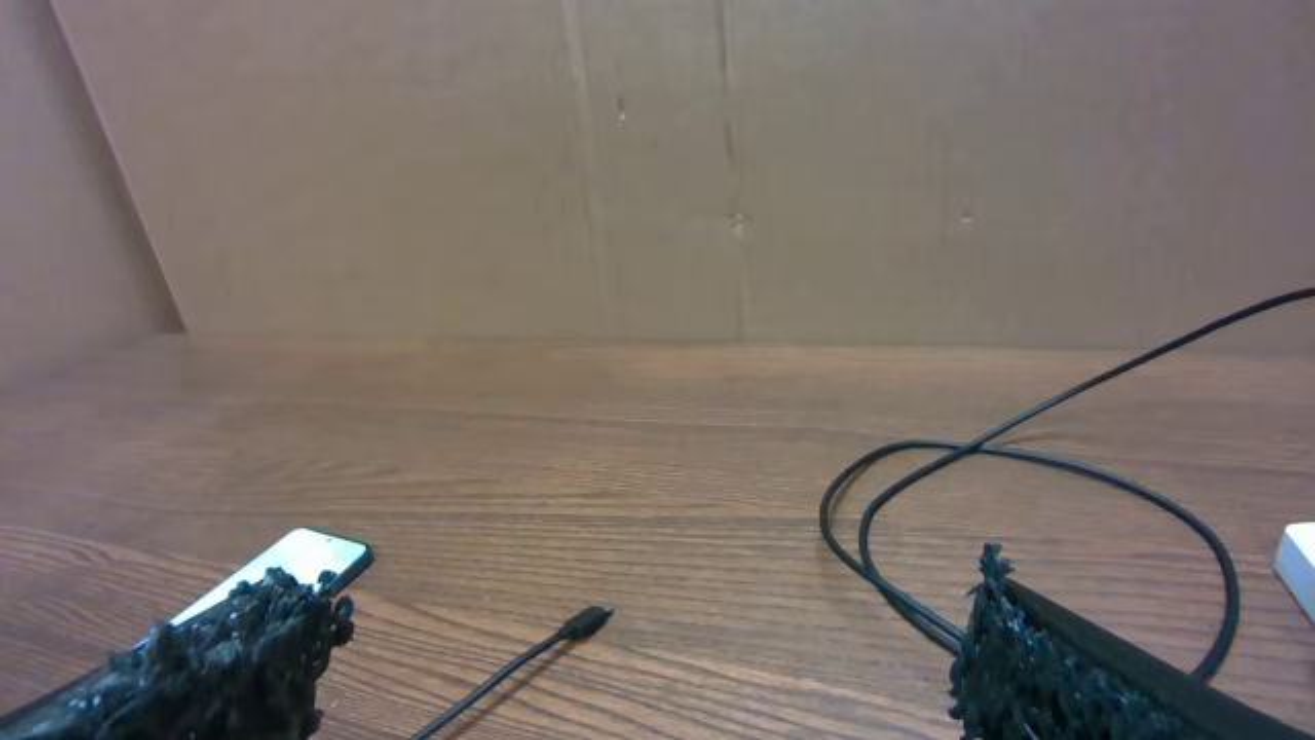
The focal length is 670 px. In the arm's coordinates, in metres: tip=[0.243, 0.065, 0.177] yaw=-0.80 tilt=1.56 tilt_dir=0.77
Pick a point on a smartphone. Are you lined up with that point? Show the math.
Smartphone: at (313, 551)
Spot straight below the gripper: below the image
Gap right in the image: about -0.246 m
Gap up in the image: about 0.266 m
Image right, in the arm's axes = (cos(yaw), sin(yaw)) = (cos(-0.80), sin(-0.80)) = (0.697, -0.717)
Image up, in the arm's axes = (-sin(yaw), cos(yaw)) = (0.717, 0.697)
Move = gap right * image right + gap up * image up = -0.246 * (0.697, -0.717) + 0.266 * (0.717, 0.697) = (0.019, 0.362) m
New position = tip + move = (0.243, 0.065) + (0.019, 0.362) = (0.262, 0.427) m
Length of the move = sqrt(0.019^2 + 0.362^2) = 0.362 m
Lined up (within 0.02 m)? 0.362 >= 0.02, so no
